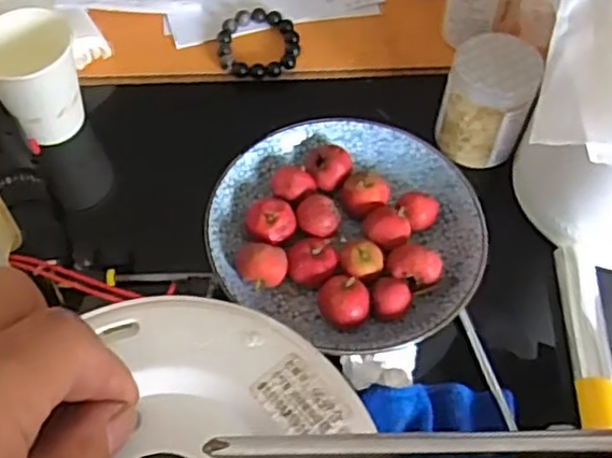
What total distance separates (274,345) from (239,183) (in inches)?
10.73

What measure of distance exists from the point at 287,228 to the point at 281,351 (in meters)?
0.25

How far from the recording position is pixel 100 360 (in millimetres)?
211

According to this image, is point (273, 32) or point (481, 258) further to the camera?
point (273, 32)

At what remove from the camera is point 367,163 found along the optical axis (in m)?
0.53

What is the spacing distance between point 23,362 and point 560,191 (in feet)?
1.28

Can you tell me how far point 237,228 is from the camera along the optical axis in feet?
1.63

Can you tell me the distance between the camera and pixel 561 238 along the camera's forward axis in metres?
0.50

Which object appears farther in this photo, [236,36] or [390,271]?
[236,36]

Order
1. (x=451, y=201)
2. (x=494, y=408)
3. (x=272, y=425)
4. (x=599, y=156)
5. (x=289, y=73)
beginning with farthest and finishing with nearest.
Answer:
1. (x=289, y=73)
2. (x=451, y=201)
3. (x=494, y=408)
4. (x=599, y=156)
5. (x=272, y=425)

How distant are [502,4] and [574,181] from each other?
0.555ft

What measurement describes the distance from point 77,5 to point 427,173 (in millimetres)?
327

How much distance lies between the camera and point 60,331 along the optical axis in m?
0.19

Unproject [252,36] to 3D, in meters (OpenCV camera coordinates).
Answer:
(-0.045, -0.163, 0.603)

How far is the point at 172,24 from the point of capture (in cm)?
61.3

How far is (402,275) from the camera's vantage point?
1.532ft

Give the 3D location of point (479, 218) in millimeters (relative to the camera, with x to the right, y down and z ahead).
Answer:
(111, -7, 484)

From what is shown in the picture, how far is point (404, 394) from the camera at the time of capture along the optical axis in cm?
43.9

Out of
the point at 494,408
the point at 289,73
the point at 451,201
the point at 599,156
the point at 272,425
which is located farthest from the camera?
the point at 289,73

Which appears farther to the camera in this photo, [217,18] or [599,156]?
[217,18]

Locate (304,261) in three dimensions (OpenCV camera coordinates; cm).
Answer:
(-0.1, 2.1, 47.0)

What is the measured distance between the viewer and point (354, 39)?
61.0 centimetres

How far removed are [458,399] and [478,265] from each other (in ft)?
0.27
